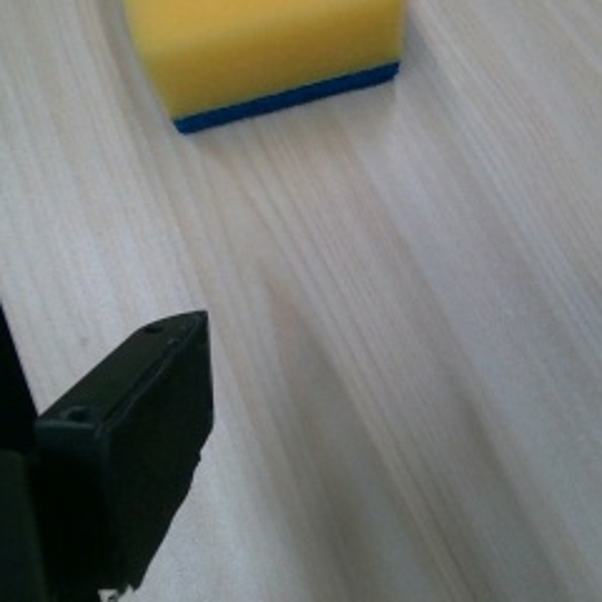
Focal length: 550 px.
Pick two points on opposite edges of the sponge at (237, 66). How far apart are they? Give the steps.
True span: about 7.0 cm
Opposite edges: (144, 66), (397, 66)
Apparent span = 397 - 144 = 253 px
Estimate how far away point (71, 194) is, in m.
0.15
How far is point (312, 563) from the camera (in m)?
0.13
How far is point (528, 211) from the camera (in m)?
0.15
